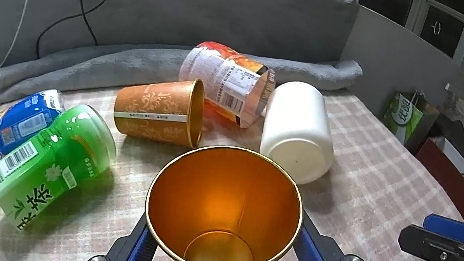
For the orange paper cup at (159,112) to come early in a sideways sweep across the picture, which side should the sweep start on, left or right? Format: JSON -> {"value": "left"}
Which way does the white cup at (295,140) slide in the picture if it's pulled toward the orange paper cup at (159,112), right or left? Format: JSON -> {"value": "left"}
